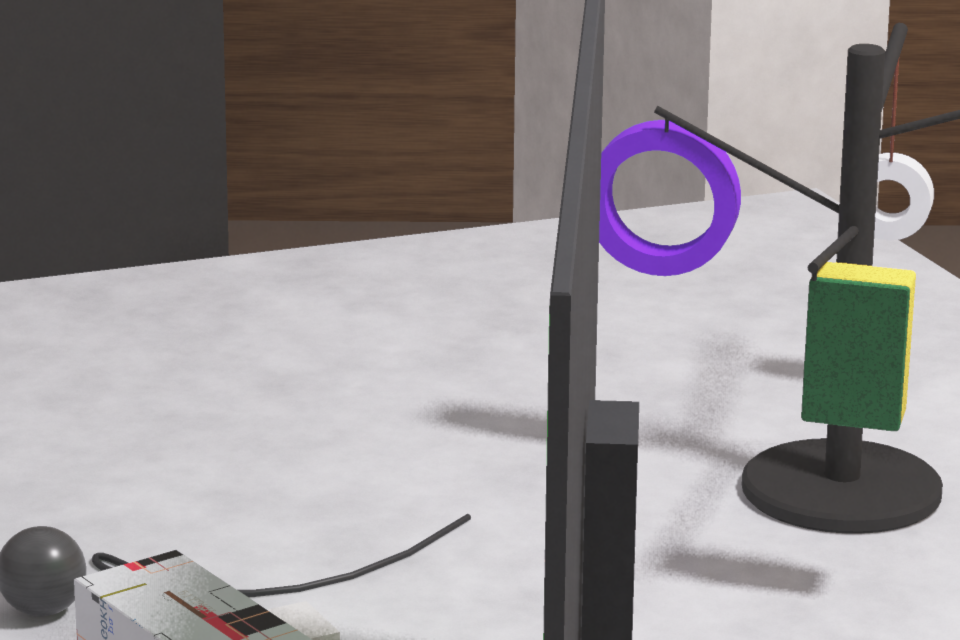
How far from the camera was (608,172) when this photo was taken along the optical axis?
6.605ft

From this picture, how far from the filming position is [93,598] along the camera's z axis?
1729 millimetres

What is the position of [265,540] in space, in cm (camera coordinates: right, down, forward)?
(-14.3, 14.7, 196.7)

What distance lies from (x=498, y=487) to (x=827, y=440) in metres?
0.23

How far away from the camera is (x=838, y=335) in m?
1.82

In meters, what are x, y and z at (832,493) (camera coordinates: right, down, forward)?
(0.241, 0.119, 2.013)

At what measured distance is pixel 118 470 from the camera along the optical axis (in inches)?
81.67

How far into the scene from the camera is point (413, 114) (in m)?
5.03

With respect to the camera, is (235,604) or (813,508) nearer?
(235,604)

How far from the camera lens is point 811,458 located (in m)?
2.07

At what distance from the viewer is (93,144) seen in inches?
178.30

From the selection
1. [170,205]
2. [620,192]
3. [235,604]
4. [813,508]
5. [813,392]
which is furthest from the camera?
[170,205]

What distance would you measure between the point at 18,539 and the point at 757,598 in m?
0.47

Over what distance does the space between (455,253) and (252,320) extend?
23.2 centimetres

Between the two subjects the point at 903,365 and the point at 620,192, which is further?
the point at 620,192

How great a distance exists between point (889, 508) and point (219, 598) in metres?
0.51

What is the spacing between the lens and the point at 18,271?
455.4cm

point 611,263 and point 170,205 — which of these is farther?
point 170,205

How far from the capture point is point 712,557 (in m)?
1.95

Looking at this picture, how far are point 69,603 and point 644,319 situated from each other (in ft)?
2.21

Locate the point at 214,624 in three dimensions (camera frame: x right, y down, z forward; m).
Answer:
(-0.153, 0.175, 1.690)

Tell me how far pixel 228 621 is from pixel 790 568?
424mm

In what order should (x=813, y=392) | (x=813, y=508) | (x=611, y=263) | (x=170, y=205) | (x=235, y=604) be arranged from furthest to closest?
(x=170, y=205), (x=611, y=263), (x=813, y=508), (x=813, y=392), (x=235, y=604)
